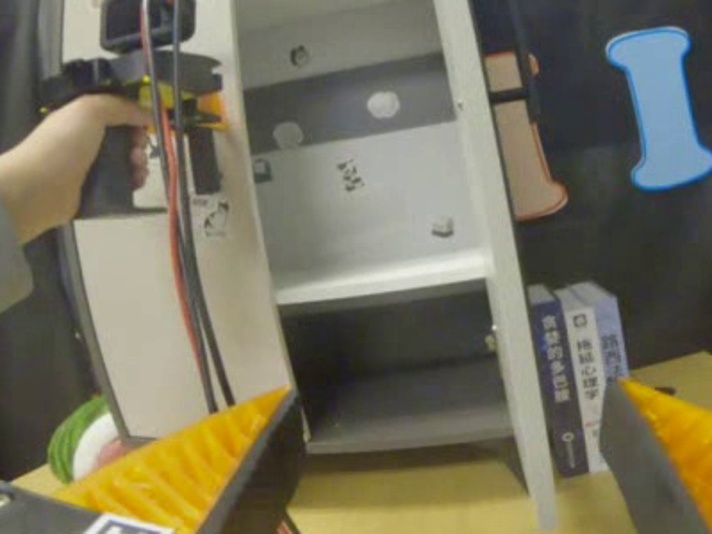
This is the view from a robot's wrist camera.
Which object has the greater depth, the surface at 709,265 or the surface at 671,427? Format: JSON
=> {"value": "surface at 709,265"}
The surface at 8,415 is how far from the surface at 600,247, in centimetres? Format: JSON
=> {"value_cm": 116.3}
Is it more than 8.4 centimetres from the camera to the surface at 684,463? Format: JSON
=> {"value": true}
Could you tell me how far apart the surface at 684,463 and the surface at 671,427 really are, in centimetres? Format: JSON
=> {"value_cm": 1.5}
